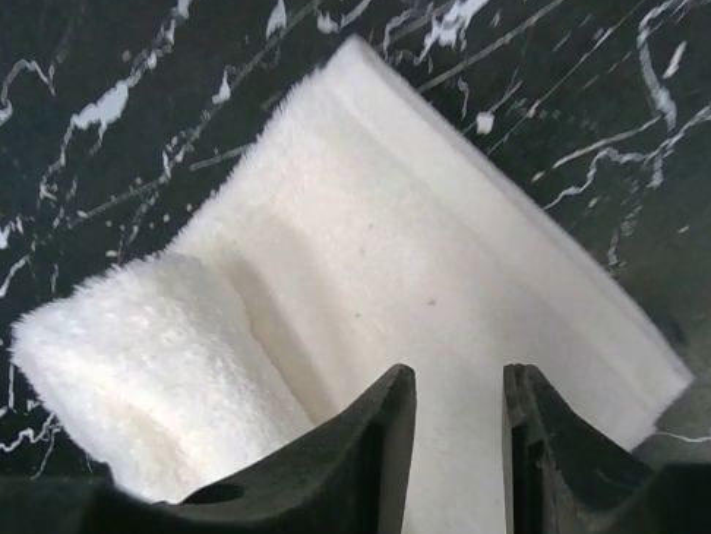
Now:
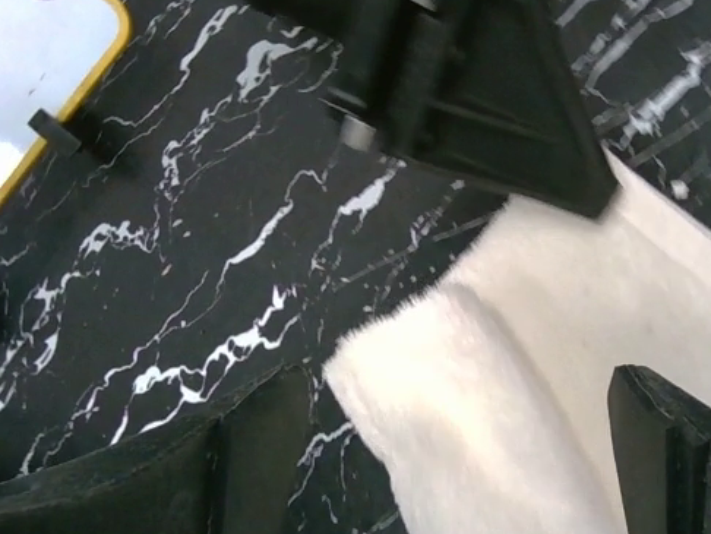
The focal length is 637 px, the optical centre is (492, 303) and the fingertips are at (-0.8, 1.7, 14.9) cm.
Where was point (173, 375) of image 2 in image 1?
out of view
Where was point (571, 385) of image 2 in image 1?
[339, 365]
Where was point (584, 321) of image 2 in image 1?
[357, 286]
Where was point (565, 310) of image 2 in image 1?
[334, 272]
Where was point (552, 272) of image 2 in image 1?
[319, 224]
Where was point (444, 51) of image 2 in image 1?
out of view
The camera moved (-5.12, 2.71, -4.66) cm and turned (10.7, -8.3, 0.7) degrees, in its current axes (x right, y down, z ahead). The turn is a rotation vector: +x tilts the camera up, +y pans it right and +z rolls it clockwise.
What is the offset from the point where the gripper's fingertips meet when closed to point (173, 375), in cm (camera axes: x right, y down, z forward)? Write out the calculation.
In image 1: out of view, so can't triangulate
Depth ≈ 34.6 cm
Right of the camera ≈ -17.5 cm
Down from the camera ≈ 3.9 cm
Offset = (right, down, depth) - fingertips = (-17.5, 3.9, 34.6) - (-0.8, 1.7, 14.9) = (-16.7, 2.2, 19.7) cm
Between the fingers? no
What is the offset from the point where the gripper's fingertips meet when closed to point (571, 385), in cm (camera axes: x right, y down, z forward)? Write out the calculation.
In image 1: (339, 365)
Lens distortion: small
With the camera's turn undone = (339, 365) rotated by (-10.7, 8.3, -0.7) degrees = (432, 487)
Parallax in x = 432 - 571 = -139 px
Pixels from centre = 432 - 492 = -60 px
Depth = (focal length · move right - pixels from centre · move ahead) / parallax = (637 · (-5.12) - (-60) · (-4.66)) / (-139) = (-3261.44 - 279.6) / (-139) = -3541.04 / (-139) = 25.5 cm
Right of the camera = (x - centre x) · depth / focal length = (571 - 492) · 25.5 / 637 = 3.2 cm
Down from the camera = (y - centre y) · depth / focal length = (385 - 303) · 25.5 / 637 = 3.3 cm
Offset = (right, down, depth) - fingertips = (3.2, 3.3, 25.5) - (-0.8, 1.7, 14.9) = (4.0, 1.6, 10.6) cm
Between the fingers? no
